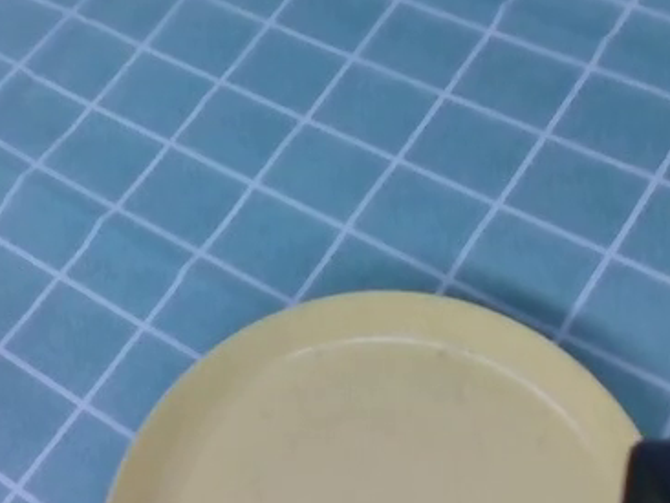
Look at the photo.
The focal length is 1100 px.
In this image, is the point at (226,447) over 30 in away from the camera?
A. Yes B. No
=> B
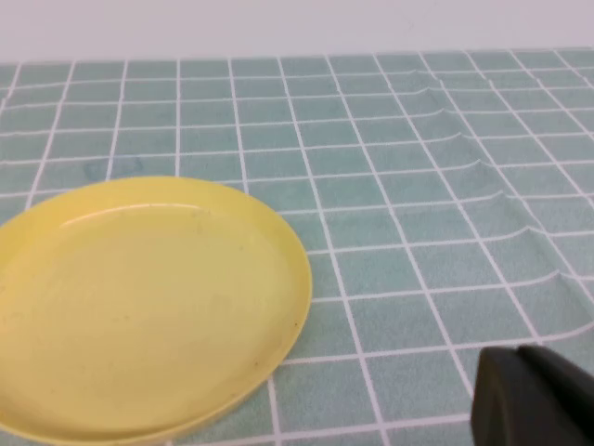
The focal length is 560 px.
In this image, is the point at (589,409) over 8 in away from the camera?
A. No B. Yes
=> A
